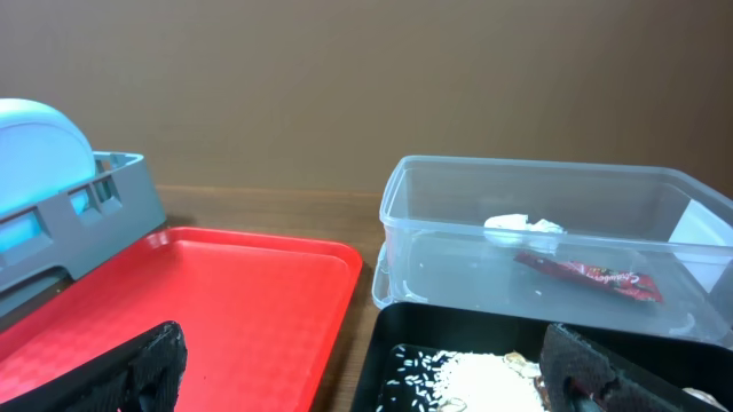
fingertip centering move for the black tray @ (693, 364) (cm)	right by 24.6, then down by 15.1
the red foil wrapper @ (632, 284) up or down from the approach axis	down
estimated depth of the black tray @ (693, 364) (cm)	27.5
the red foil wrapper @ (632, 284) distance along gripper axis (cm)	18.4
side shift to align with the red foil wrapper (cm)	right by 22.6
